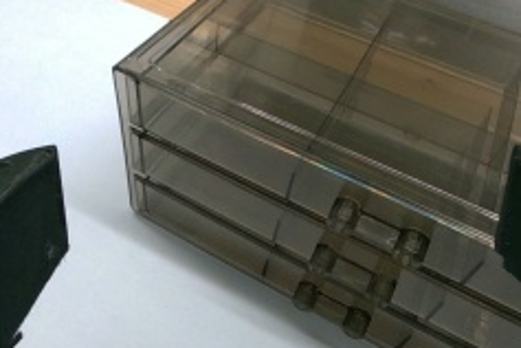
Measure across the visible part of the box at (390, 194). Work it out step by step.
Physical size ≈ 16.2 cm
Edges: (345, 330), (452, 13)
Size in the image = sqrt((452 - 345)^2 + (330 - 13)^2) = 335 px
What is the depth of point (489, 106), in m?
0.233
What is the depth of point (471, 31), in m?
0.236
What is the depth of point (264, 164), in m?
0.184
